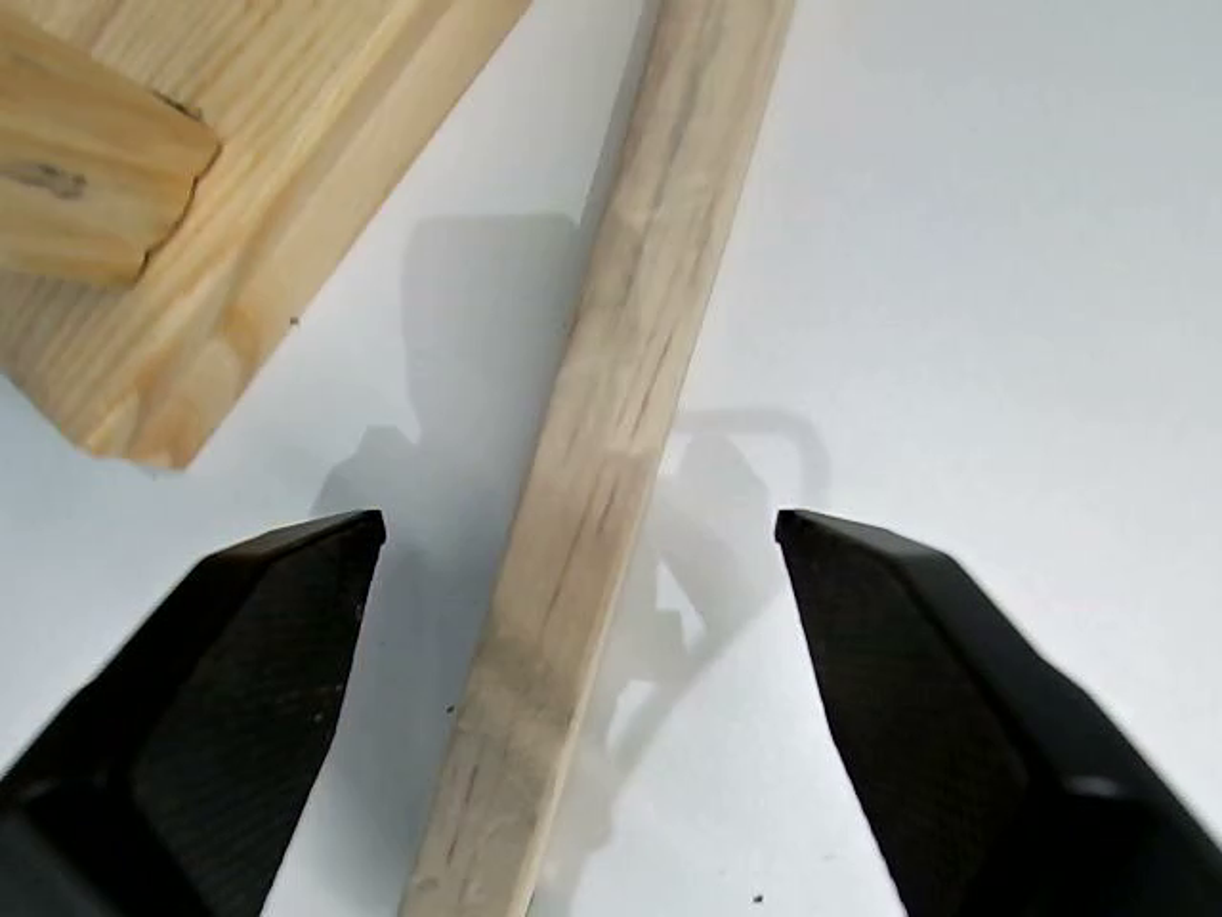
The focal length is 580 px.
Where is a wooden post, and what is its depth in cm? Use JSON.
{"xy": [715, 56], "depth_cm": 10.9}
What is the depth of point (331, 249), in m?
0.133
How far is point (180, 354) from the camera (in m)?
0.121
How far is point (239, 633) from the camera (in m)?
0.063
